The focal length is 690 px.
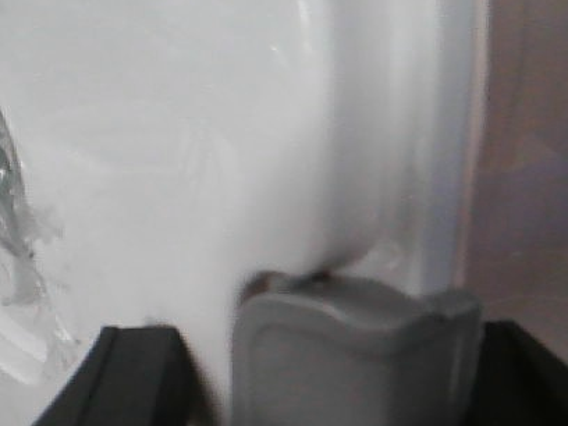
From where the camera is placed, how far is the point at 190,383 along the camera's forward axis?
0.366 feet

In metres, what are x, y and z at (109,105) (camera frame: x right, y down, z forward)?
(-0.028, -0.017, 0.110)

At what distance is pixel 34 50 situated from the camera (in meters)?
0.119

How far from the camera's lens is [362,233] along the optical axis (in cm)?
8.9

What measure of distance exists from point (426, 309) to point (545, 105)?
0.031m

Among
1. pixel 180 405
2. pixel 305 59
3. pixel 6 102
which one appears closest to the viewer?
pixel 305 59

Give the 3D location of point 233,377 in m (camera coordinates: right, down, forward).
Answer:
(-0.007, 0.023, 0.096)

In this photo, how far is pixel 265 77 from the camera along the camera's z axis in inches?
3.33

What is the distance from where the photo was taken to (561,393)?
0.088 meters

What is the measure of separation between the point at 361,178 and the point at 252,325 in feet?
0.077

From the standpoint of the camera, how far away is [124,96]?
0.348 feet

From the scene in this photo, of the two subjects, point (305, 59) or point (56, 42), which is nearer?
point (305, 59)

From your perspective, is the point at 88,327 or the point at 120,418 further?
the point at 88,327

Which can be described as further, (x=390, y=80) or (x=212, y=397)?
(x=212, y=397)

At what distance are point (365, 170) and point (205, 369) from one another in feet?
0.150

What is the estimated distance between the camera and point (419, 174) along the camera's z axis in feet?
0.281

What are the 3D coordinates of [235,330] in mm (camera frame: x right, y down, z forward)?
(-6, 16, 94)

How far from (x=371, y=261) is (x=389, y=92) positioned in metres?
0.023

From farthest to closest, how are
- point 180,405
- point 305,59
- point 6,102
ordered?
point 6,102
point 180,405
point 305,59

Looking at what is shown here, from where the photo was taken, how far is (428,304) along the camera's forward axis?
84 millimetres

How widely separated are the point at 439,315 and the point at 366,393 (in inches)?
0.49

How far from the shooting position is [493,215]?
93 mm

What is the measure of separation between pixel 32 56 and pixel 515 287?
0.289ft
